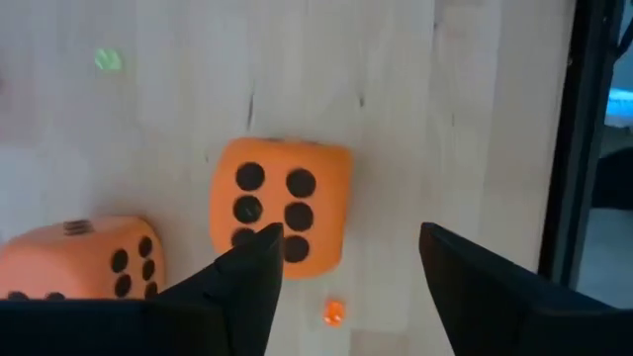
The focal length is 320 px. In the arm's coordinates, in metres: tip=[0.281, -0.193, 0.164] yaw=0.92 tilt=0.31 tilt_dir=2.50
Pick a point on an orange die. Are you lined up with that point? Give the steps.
Orange die: pixel (280, 178)
Where the gripper would land: (338, 210)
Gap right in the image ≈ -0.033 m
Gap up in the image ≈ 0.019 m
Image right, in the arm's axes = (cos(yaw), sin(yaw)) = (cos(0.92), sin(0.92)) = (0.606, 0.796)
Image up, in the arm's axes = (-sin(yaw), cos(yaw)) = (-0.796, 0.606)
Move = gap right · image right + gap up · image up = -0.033 · (0.606, 0.796) + 0.019 · (-0.796, 0.606) = (-0.035, -0.015) m
Goal = tip + move = (0.281, -0.193) + (-0.035, -0.015) = (0.246, -0.208) m
Length of the move = √((-0.035)² + (-0.015)²) = 0.038 m
Lined up (within 0.02 m)? 0.038 ≥ 0.02, so no
